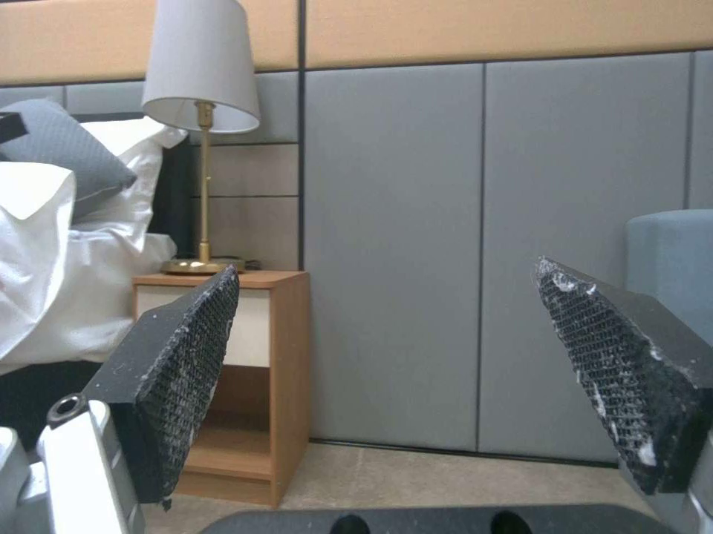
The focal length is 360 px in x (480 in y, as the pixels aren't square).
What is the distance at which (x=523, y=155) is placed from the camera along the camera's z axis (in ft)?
3.532

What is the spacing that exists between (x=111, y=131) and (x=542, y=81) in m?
1.250

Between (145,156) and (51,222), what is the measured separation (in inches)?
16.78

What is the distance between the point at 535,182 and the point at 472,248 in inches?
9.33

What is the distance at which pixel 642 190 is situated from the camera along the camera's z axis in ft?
3.441

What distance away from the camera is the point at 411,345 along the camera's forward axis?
3.724 ft

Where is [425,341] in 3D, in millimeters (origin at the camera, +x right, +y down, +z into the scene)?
(212, 169, 1130)

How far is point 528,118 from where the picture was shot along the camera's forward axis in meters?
1.070

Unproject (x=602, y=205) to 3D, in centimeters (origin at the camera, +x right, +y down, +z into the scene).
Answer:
(73.0, -14.4, 106.2)

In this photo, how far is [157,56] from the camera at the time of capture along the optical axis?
91.8 centimetres

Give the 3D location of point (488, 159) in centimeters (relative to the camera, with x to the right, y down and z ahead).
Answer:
(39.5, -25.0, 108.7)

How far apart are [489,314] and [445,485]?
0.397 metres

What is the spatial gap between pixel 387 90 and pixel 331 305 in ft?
1.740

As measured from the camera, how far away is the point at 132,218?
0.905 m

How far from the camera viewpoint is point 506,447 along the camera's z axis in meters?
1.125

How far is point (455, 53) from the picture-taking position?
3.609 feet

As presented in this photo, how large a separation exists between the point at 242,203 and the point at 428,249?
1.953 feet

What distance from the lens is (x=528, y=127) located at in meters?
1.072
